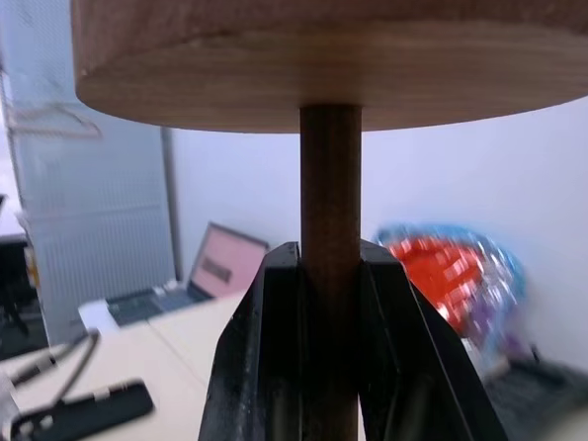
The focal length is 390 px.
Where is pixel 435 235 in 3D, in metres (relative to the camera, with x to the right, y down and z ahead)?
(0.250, 0.027, 0.695)

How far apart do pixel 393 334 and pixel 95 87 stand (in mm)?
65

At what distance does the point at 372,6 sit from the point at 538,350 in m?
0.715

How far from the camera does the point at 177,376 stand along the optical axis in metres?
0.571

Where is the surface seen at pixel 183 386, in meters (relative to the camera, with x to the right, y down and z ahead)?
(-0.157, 0.235, 0.546)

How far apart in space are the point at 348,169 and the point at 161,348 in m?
0.660

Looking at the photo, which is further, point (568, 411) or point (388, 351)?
point (568, 411)

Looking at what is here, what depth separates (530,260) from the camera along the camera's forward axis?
0.607 meters

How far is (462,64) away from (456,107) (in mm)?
32

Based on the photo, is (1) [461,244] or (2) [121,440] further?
(1) [461,244]

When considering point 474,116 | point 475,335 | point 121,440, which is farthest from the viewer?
point 475,335

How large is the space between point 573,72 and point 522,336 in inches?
25.79

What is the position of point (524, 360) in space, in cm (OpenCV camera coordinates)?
(31.2, 19.0, 53.2)

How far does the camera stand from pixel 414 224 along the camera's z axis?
2.429ft

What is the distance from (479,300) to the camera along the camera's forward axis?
59.3 cm

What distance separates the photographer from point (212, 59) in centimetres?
5.1

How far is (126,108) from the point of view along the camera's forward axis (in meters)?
0.080

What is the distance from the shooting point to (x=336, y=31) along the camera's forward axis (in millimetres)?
43

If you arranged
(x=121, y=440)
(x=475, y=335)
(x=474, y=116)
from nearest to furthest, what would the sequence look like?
(x=474, y=116) → (x=121, y=440) → (x=475, y=335)

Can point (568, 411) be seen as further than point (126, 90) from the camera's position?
Yes

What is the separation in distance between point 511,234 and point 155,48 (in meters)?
0.684

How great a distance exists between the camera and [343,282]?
7.7 cm

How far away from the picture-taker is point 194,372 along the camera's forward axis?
580mm
